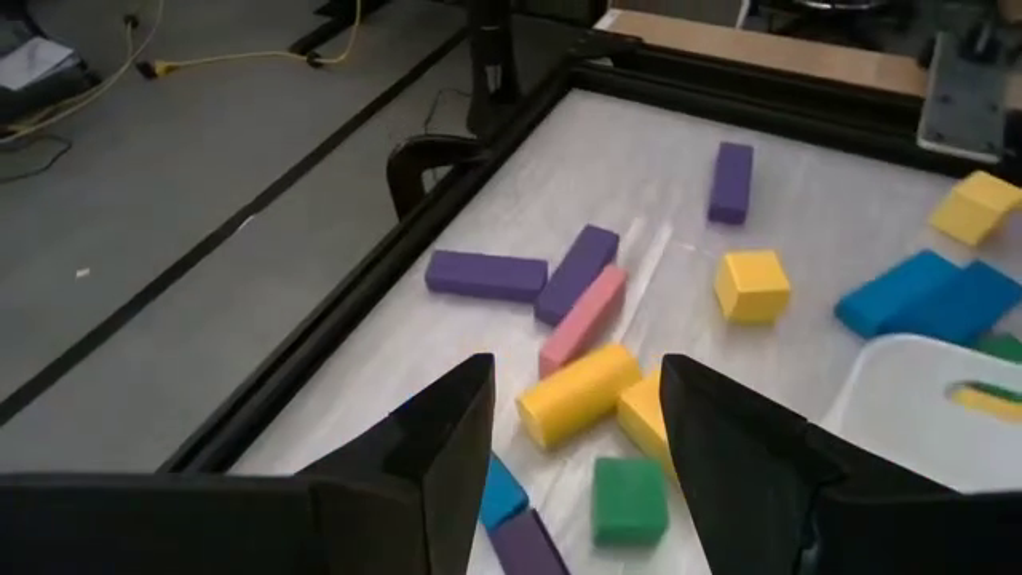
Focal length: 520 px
The span of the yellow bar at (569,400) along its longest direction is 0.065m.
A gripper closing on the yellow bar at (569,400) needs an opening of about 0.030m.
The purple bar at (594,248) and the pink bar at (598,305) sit about 0.054m from each other.
